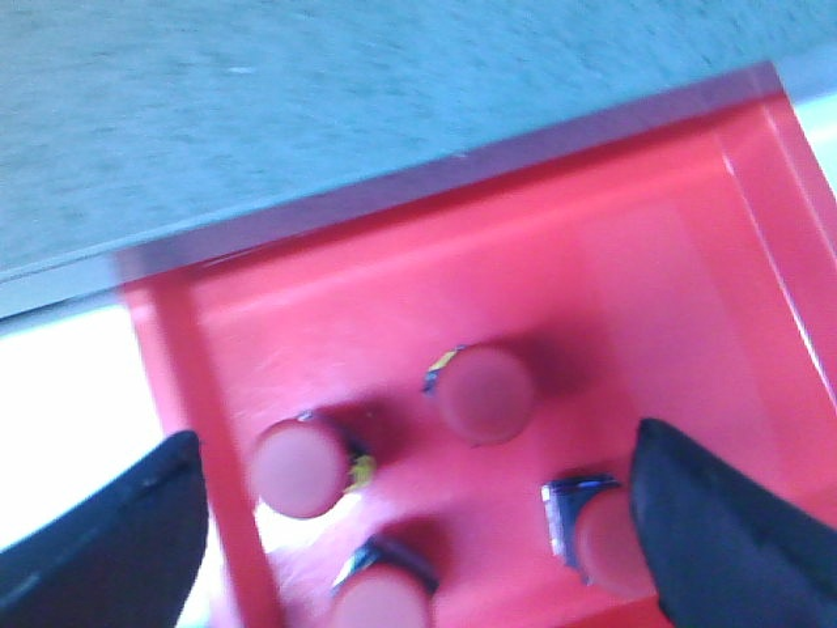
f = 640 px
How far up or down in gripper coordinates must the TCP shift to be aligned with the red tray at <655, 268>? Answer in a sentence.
The gripper's vertical error to the red tray at <655, 268>, expressed in its own frame, is 2.9cm down.

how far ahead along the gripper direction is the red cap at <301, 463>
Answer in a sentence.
Counting only the direction the gripper points, the red cap at <301, 463> is ahead of the jaw tips by 10.3cm.

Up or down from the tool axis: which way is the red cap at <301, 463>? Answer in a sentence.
In the end effector's frame, pointing straight at the red cap at <301, 463> requires the gripper to move down.

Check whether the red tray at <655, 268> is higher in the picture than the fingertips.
Yes.

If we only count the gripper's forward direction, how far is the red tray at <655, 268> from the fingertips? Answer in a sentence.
Counting only the direction the gripper points, the red tray is ahead of the jaw tips by 21.4cm.

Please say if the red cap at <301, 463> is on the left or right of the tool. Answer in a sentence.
The red cap at <301, 463> lies to the gripper's left.

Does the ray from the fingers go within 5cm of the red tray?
no

